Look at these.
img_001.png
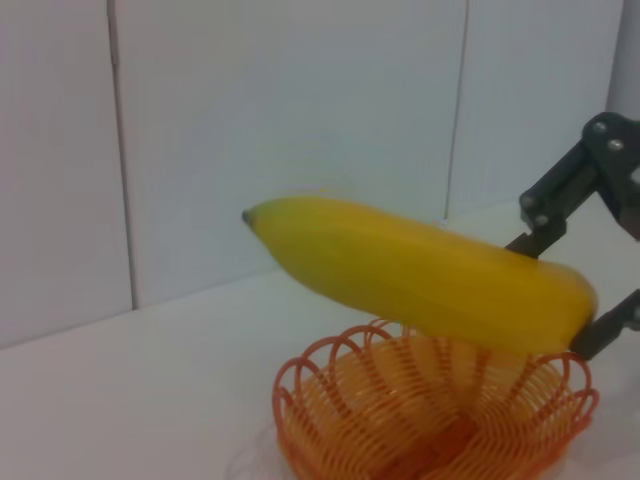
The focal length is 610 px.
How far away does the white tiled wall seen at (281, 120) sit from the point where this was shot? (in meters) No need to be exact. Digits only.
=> 0.50
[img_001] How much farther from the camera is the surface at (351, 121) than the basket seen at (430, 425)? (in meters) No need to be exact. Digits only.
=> 0.23
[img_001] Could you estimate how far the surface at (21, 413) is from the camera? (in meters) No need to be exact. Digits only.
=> 0.35
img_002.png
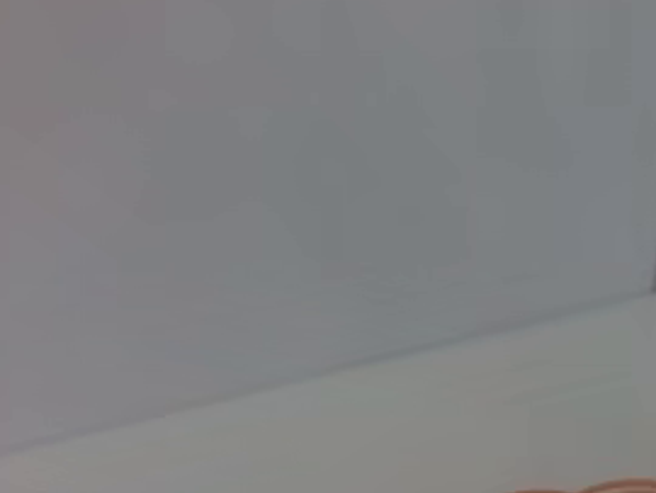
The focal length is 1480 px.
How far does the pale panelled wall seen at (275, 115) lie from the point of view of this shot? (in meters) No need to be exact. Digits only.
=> 0.54
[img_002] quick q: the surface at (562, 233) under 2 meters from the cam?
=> yes
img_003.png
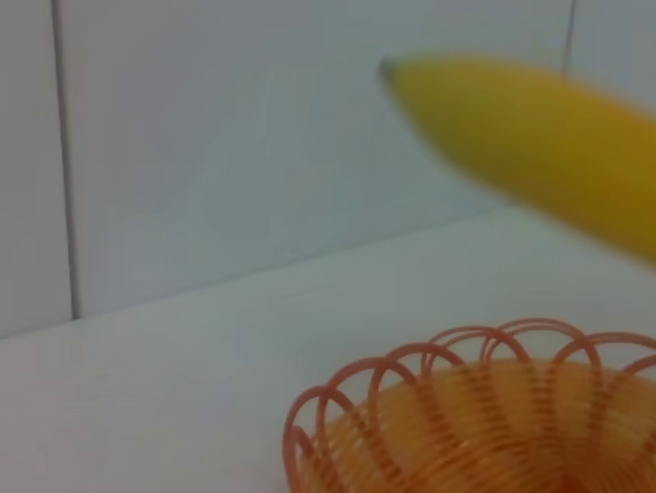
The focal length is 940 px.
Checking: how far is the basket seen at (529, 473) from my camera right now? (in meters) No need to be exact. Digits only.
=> 0.35
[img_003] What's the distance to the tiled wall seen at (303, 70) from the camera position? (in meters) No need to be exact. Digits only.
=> 0.52
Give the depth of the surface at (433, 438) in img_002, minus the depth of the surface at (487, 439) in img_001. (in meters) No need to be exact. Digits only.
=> 0.22
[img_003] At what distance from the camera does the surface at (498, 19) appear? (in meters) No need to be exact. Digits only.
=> 0.61
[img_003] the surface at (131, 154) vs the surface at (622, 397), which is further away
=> surface at (131, 154)
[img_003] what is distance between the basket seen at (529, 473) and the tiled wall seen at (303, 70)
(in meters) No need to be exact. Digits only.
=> 0.26
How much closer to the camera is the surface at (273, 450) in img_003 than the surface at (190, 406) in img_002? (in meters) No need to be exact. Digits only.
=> 0.18
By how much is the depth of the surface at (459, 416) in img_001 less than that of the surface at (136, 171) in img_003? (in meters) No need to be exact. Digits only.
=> 0.14
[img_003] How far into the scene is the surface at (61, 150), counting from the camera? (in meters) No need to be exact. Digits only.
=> 0.44
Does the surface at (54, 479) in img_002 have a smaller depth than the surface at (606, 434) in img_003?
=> no
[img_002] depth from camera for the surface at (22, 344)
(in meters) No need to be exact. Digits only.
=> 0.49
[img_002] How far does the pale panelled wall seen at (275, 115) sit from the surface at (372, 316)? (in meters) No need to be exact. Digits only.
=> 0.11
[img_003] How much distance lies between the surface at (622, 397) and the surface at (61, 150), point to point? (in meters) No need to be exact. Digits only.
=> 0.27
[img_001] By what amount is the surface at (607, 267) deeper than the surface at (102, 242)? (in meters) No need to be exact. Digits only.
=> 0.14
